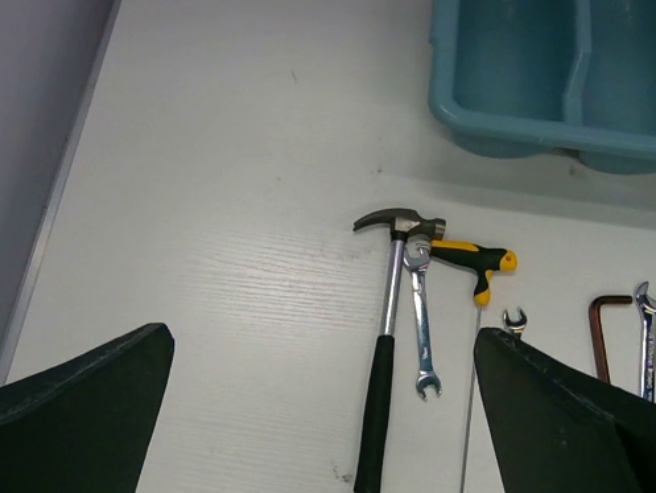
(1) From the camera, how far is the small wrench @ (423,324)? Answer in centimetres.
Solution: 43.6 cm
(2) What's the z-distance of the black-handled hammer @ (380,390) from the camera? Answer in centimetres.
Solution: 40.8 cm
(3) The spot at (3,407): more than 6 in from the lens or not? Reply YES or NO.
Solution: NO
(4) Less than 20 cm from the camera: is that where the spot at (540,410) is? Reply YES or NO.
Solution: YES
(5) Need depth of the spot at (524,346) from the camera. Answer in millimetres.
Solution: 119 mm
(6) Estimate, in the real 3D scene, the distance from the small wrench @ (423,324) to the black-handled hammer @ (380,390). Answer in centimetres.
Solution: 6.9 cm
